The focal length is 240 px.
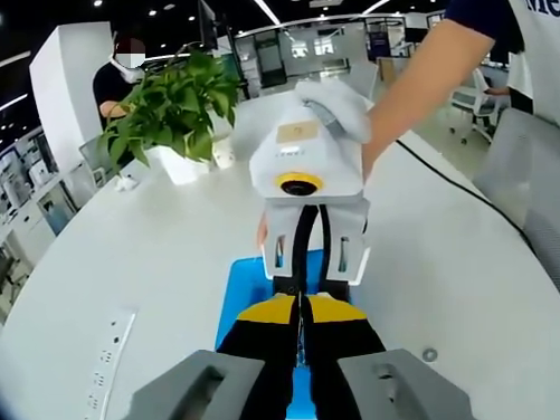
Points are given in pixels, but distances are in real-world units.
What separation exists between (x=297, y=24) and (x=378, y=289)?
5.868 metres

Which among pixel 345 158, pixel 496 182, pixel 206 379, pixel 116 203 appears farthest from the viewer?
pixel 116 203

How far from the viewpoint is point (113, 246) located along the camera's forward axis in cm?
43.1

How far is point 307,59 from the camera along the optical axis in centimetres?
465.2

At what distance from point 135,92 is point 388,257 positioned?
25.98 inches

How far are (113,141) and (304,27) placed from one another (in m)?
5.596

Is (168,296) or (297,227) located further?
(168,296)

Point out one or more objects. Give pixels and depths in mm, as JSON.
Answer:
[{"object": "potted plant", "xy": [177, 105], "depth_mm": 410}]

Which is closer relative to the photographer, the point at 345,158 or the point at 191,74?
the point at 345,158

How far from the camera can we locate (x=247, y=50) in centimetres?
464.7

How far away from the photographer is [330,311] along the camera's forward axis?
0.097m

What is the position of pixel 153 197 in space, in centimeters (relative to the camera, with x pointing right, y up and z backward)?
(-34.6, 2.8, -57.9)

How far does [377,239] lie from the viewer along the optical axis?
0.990 feet

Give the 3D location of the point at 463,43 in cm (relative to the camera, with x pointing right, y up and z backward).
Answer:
(20.6, 18.7, -15.4)

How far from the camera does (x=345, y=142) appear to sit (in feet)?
0.481

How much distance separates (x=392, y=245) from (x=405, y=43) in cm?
537.5

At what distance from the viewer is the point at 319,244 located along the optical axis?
0.324 meters

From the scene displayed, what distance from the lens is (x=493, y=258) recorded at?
206 mm
